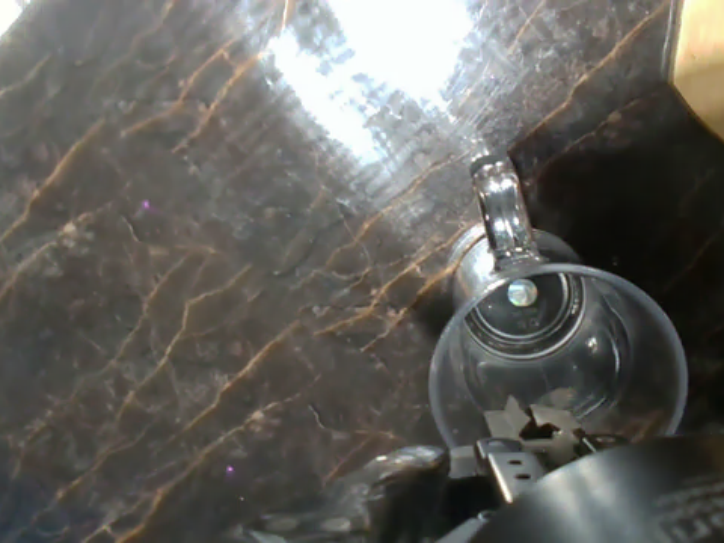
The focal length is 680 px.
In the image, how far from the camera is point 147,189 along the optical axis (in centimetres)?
37.2

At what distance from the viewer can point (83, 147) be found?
0.370 meters

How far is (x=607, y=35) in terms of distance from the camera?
323 millimetres

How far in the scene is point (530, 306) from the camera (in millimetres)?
356

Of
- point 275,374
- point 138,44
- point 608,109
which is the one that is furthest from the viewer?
point 275,374

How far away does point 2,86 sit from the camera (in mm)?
367

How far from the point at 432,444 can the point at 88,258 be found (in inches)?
8.54

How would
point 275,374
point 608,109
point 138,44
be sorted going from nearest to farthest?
1. point 608,109
2. point 138,44
3. point 275,374

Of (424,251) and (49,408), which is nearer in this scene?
(424,251)

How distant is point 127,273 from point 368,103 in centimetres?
16.2

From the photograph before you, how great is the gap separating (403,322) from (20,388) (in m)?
0.228

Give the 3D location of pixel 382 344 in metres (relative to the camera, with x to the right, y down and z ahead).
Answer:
(0.011, 0.041, 0.378)

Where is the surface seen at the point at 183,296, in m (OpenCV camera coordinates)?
(-0.098, 0.014, 0.385)

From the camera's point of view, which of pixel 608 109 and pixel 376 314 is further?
pixel 376 314

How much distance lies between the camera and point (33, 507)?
434 mm

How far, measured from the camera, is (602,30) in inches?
12.68

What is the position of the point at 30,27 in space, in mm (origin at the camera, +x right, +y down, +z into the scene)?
(-166, -122, 358)

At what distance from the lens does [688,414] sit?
1.206ft

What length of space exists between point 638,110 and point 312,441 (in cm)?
25.2

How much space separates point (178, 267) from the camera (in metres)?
0.381

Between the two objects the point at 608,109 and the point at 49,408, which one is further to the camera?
the point at 49,408

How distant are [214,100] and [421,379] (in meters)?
0.185

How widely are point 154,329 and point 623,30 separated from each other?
11.48 inches
